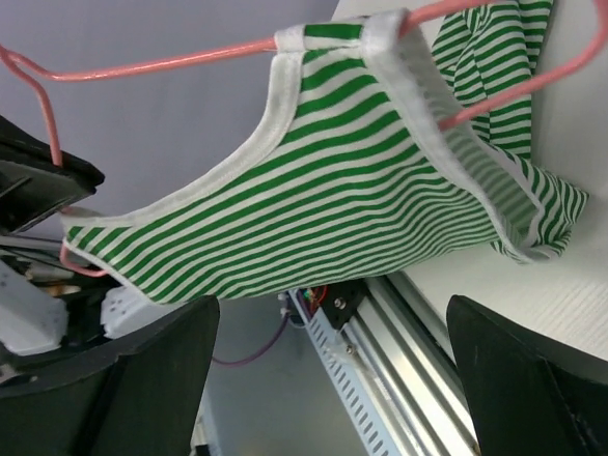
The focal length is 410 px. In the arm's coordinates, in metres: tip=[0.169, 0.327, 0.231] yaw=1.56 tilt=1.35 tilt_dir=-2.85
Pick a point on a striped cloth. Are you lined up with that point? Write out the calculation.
Striped cloth: pixel (347, 187)
Where the gripper would land, going straight down: (588, 341)
Gap right in the image ≈ -0.023 m
Gap up in the image ≈ 0.067 m
Image right, in the arm's axes = (cos(yaw), sin(yaw)) = (cos(1.56), sin(1.56)) = (0.011, 1.000)
Image up, in the arm's axes = (-sin(yaw), cos(yaw)) = (-1.000, 0.011)
Move = gap right · image right + gap up · image up = -0.023 · (0.011, 1.000) + 0.067 · (-1.000, 0.011) = (-0.067, -0.022) m
Target = tip + move = (0.169, 0.327) + (-0.067, -0.022) = (0.102, 0.305) m
Length of the move = √((-0.067)² + (-0.022)²) = 0.071 m
Lined up (within 0.02 m)? 0.071 ≥ 0.02, so no
